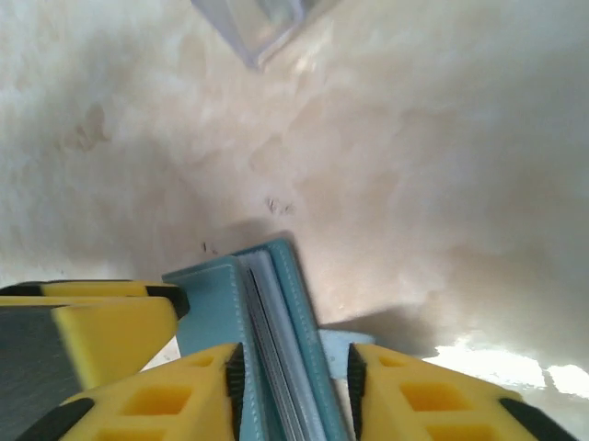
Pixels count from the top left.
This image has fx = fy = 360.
| greater camera distance (the point at (491,333), the point at (291,26)) | The point at (291,26). |
| distance from camera to the point at (479,90) | 112 millimetres. |
| the point at (174,314)–the point at (305,363) distance | 58 millimetres. |
| which nearer the point at (383,241) or the point at (491,81) | The point at (491,81). |
| the point at (305,363) depth | 153 millimetres. |
| distance from camera to the point at (174,314) | 139 millimetres. |
